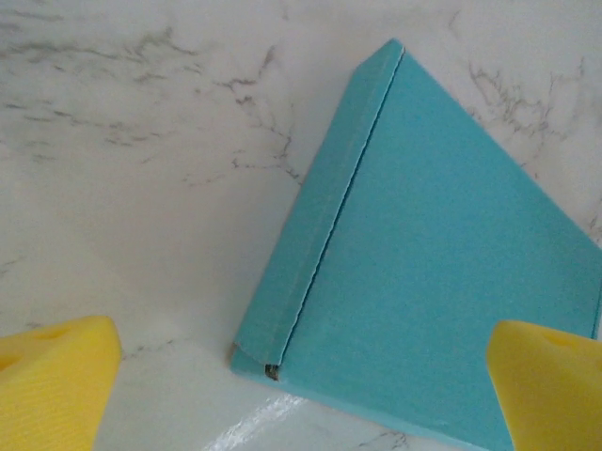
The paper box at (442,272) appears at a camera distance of 0.144 metres.
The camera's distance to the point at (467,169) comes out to 0.152 metres.
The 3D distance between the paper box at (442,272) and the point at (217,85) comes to 0.111 metres.
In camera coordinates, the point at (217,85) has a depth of 0.134 metres.
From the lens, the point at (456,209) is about 0.148 metres away.
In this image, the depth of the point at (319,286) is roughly 0.115 metres.
